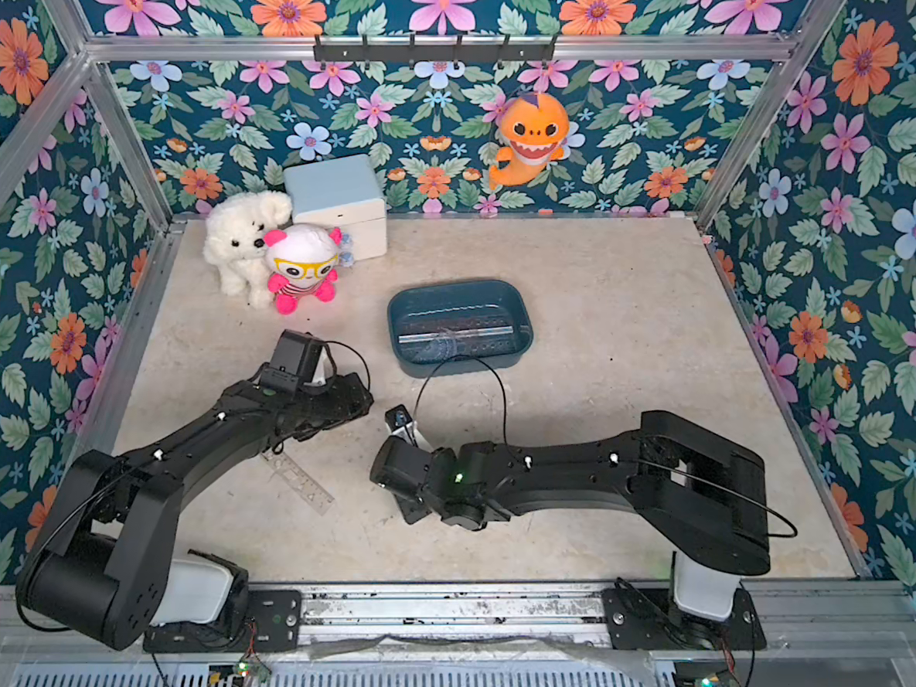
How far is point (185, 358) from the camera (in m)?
1.015
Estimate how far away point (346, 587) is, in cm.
78.5
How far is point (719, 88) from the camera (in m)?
1.035
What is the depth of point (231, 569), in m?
0.660
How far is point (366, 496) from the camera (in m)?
0.865
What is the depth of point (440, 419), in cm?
94.2
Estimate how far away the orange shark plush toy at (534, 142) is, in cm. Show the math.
True span ≈ 11.2 cm
Endpoints: (503, 135), (564, 148)
Apparent span = √((564 − 503)² + (148 − 135)²) = 62 px
Focal length ≈ 570 px
Depth = focal length × true span / apparent span = 570 × 11.2 / 62 = 103.0 cm
